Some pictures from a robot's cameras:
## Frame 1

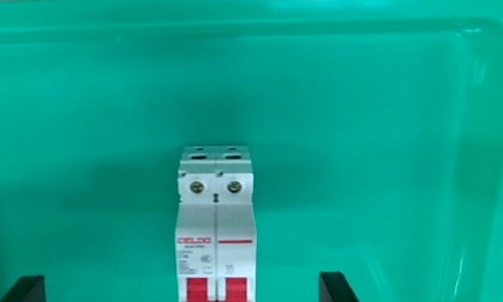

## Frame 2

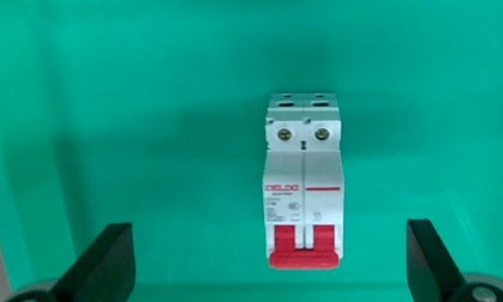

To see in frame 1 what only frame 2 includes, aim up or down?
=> down
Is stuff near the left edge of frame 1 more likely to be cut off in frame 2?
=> no
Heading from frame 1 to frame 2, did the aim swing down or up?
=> down
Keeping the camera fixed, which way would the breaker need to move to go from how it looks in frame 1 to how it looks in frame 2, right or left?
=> right
